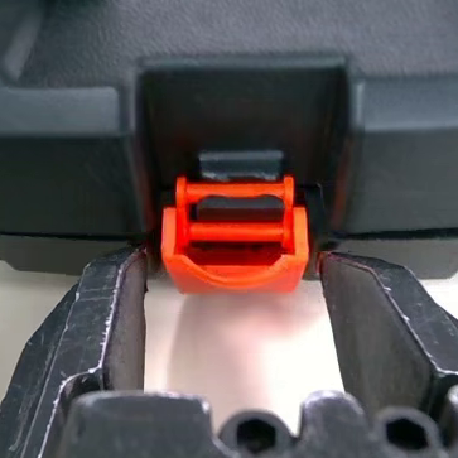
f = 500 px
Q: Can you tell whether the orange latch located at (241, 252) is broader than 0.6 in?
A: Yes
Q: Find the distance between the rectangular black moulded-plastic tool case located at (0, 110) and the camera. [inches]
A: 3.2 in
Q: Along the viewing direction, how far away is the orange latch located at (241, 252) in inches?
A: 4.0 in
